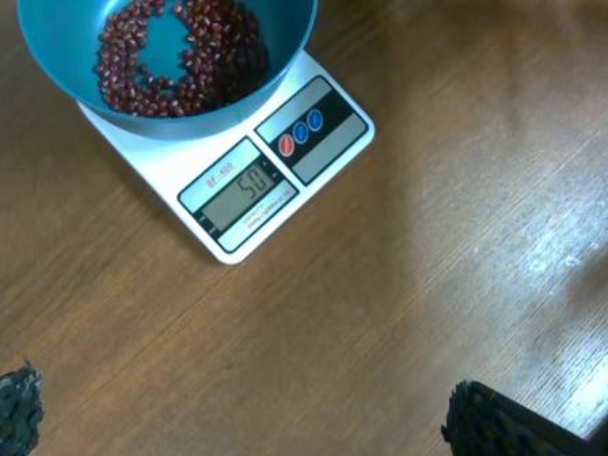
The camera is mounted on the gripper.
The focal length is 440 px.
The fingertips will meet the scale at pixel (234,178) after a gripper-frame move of 0.5 in left, 0.9 in down and 9.0 in forward.
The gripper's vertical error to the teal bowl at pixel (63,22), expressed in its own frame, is 3.0 in up.
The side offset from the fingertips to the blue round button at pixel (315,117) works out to 1.8 in right.
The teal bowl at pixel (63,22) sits 10.9 in from the gripper's fingertips.
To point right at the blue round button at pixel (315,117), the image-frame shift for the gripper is up.
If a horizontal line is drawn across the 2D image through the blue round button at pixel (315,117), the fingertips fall below it.
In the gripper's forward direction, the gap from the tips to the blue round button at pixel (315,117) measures 10.3 in.
